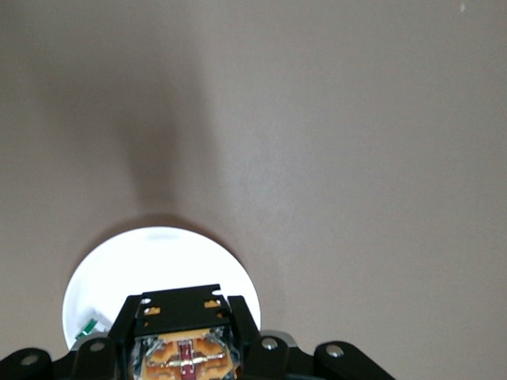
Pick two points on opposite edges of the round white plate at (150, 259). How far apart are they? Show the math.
Real size: about 16.8 cm
Opposite edges: (66, 291), (246, 273)
Size in pixels = sqrt((246 - 66)^2 + (291 - 273)^2) = 181 px
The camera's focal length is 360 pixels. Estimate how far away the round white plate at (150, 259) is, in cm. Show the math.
Distance = focal length * real size / size in pixels = 360 * 16.8 / 181 = 33.4 cm
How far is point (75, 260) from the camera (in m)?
0.346
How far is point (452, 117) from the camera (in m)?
0.328
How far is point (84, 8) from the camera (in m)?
0.312
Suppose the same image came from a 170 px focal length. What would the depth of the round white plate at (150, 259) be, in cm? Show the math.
Distance = focal length * real size / size in pixels = 170 * 16.8 / 181 = 15.8 cm
